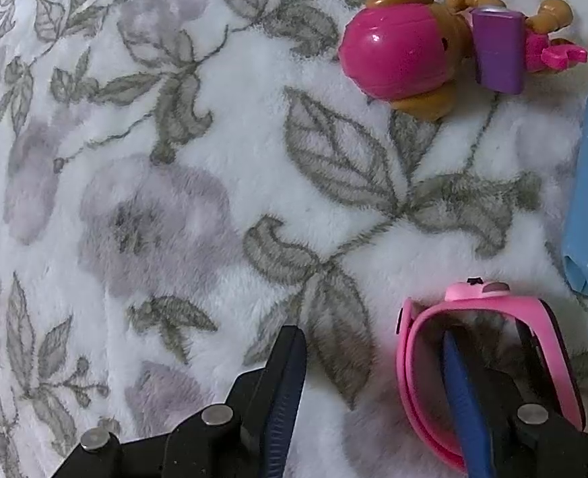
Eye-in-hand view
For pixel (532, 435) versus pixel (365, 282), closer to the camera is pixel (532, 435).
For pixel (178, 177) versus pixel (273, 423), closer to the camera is pixel (273, 423).
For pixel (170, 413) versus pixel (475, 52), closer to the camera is pixel (475, 52).
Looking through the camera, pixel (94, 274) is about 15.6 cm away.
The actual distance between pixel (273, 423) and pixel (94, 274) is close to 11.0 cm.
